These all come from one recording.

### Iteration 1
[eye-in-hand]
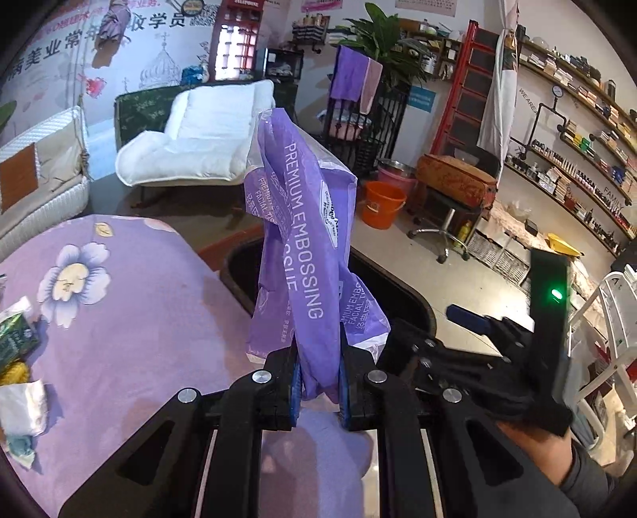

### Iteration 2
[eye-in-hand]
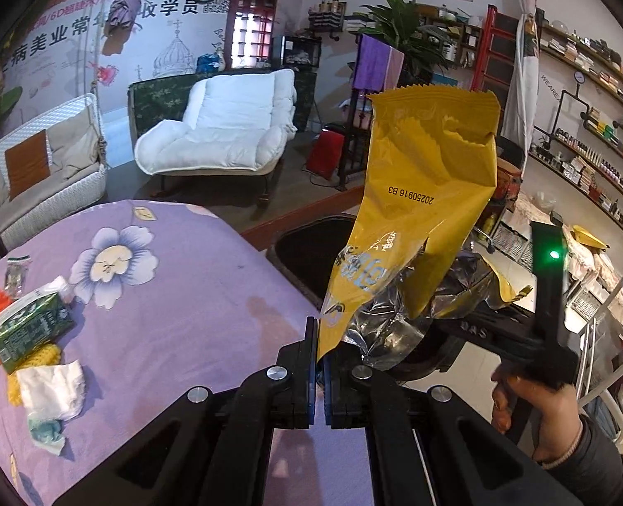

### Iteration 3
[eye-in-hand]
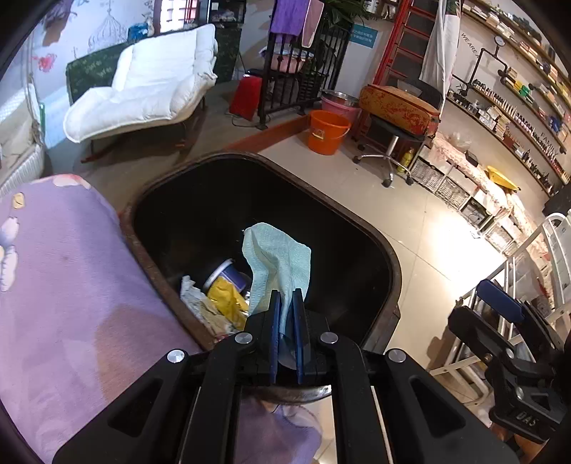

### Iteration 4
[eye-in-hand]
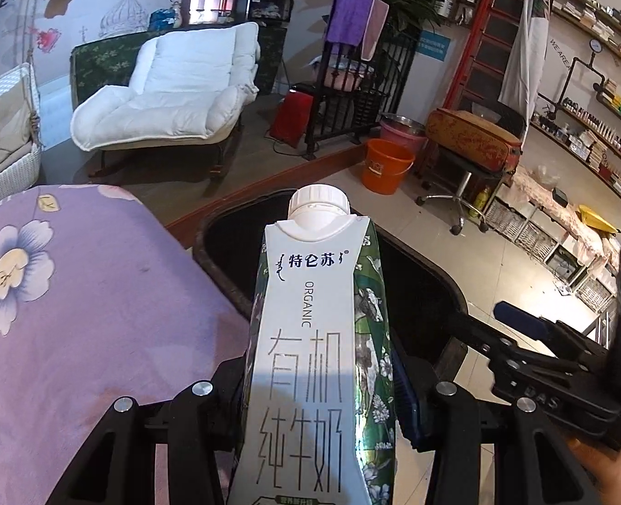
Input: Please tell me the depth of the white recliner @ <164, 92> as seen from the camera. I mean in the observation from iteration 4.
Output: 118 cm.
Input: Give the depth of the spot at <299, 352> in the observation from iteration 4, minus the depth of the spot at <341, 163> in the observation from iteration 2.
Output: -141 cm.
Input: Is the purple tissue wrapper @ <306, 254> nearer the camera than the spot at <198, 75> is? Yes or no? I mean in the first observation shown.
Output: Yes.
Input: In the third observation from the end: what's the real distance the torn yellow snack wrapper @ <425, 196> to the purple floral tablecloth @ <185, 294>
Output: 24 cm.
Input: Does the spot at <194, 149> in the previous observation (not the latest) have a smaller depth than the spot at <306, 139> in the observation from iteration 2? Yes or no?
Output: Yes.
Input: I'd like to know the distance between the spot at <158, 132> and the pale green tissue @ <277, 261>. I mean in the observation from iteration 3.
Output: 145 cm.
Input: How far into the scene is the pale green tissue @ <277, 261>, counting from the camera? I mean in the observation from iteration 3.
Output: 14 cm.
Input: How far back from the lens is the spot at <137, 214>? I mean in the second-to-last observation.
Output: 21 cm.
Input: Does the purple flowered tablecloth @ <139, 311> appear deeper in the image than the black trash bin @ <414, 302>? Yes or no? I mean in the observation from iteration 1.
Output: No.
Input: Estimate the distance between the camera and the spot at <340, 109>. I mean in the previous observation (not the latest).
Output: 147 cm.
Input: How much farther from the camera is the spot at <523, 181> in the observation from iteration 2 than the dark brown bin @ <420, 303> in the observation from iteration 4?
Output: 108 cm.
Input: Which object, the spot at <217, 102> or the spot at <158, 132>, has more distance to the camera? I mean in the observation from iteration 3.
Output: The spot at <217, 102>.
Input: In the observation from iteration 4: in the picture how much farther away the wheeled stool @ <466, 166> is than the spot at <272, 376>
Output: 120 cm.
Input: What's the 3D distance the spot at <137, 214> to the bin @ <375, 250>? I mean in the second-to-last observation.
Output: 27 cm.
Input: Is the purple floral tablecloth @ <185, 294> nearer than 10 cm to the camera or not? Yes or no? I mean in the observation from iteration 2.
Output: No.
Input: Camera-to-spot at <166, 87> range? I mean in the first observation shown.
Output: 129 cm.
